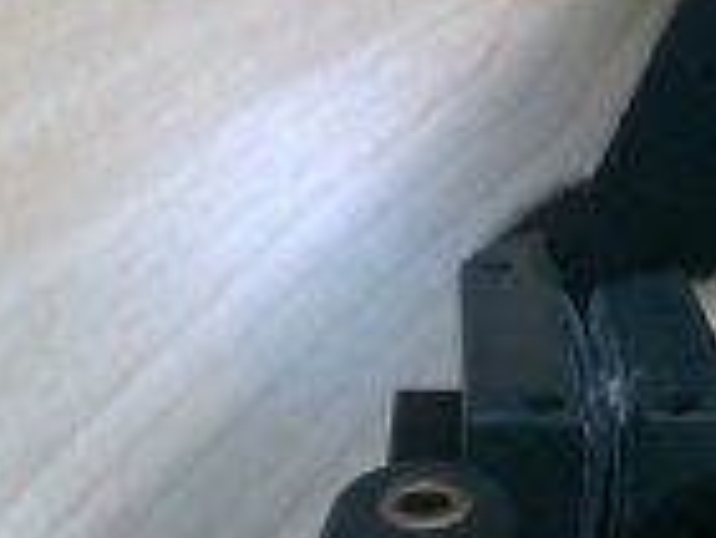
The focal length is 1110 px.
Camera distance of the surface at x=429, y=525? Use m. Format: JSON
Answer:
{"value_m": 0.072}
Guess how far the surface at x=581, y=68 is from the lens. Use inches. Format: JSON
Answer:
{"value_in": 8.2}
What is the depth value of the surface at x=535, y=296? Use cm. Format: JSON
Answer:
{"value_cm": 10.4}
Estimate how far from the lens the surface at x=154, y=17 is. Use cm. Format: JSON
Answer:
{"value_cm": 20.2}
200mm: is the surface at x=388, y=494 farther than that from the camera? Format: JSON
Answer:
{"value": false}
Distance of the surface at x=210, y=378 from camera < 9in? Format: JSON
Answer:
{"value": true}
